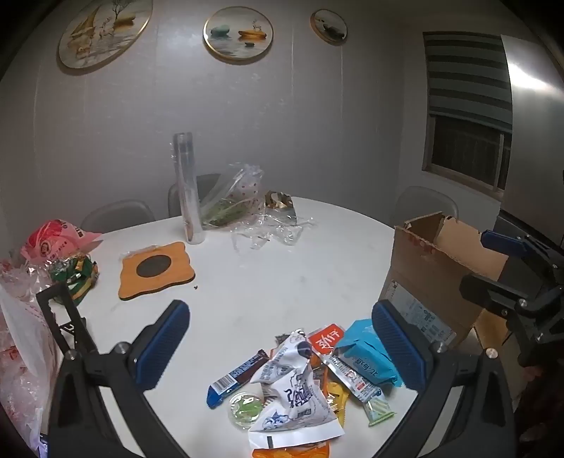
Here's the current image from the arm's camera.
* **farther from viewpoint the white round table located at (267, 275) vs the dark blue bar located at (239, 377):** The white round table.
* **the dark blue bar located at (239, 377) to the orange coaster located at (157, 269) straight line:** 32.4 cm.
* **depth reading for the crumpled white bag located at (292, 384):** 16.8 cm.
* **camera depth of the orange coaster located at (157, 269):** 43.2 cm.
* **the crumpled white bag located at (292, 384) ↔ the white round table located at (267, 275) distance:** 28.6 cm.
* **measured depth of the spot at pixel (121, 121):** 72.5 cm.
